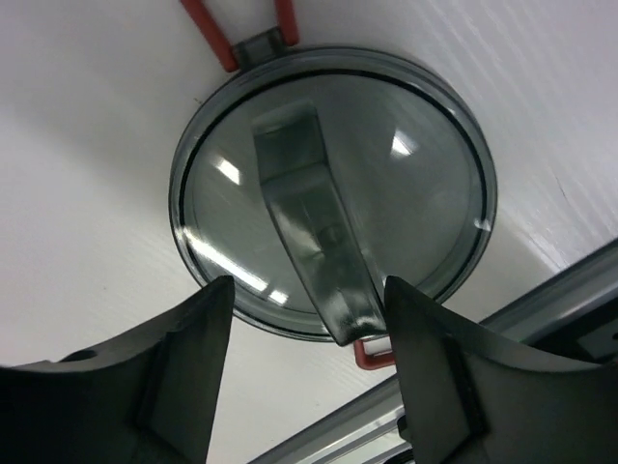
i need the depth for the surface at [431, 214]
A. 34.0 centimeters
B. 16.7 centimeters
B.
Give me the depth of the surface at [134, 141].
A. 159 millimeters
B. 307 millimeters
A.
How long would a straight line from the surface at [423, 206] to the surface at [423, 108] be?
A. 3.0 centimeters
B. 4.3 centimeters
B.
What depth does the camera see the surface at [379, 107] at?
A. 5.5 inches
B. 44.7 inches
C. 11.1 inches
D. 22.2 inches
A.
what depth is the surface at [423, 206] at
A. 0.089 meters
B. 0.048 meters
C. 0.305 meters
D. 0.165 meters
D.
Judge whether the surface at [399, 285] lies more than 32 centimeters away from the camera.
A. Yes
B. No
B.
